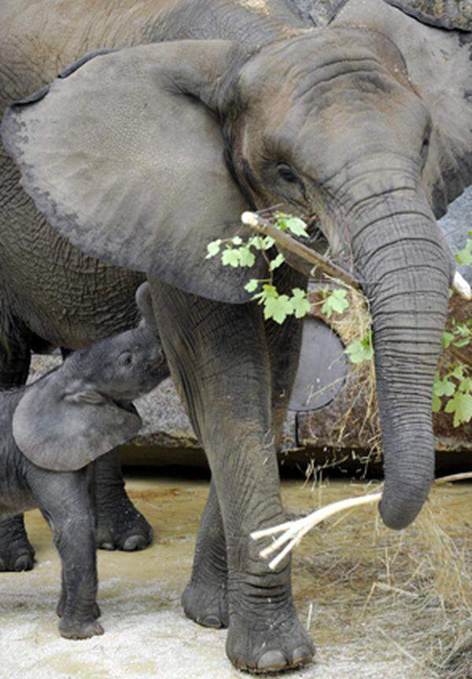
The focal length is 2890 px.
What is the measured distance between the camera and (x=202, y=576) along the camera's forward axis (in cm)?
1000

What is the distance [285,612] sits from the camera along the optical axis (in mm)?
9102

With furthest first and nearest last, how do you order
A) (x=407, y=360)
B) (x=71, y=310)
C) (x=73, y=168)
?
1. (x=71, y=310)
2. (x=73, y=168)
3. (x=407, y=360)

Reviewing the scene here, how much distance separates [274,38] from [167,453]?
6840 millimetres

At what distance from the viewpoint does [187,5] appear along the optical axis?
30.1 ft

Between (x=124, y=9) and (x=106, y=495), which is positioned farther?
(x=106, y=495)

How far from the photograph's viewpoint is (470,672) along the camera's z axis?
28.9 feet

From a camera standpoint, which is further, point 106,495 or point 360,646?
point 106,495

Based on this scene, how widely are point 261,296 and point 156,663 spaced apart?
1.37m

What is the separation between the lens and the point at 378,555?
11789mm

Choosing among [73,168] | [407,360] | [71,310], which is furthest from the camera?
[71,310]

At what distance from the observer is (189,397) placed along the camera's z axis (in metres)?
9.40

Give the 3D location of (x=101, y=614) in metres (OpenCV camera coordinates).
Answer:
(-0.47, 0.96, 10.06)

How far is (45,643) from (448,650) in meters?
1.38

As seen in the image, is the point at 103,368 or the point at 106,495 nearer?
the point at 103,368

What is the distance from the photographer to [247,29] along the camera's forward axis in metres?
8.60

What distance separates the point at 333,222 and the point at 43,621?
2828 millimetres

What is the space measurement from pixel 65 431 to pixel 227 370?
106cm

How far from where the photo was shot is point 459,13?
14523 mm

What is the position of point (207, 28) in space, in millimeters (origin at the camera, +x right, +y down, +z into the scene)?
(-88, -955, 8867)

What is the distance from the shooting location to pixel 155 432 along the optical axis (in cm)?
1445

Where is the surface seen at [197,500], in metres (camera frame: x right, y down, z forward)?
(-0.19, 0.80, 14.37)

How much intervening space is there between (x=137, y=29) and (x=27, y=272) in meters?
1.80
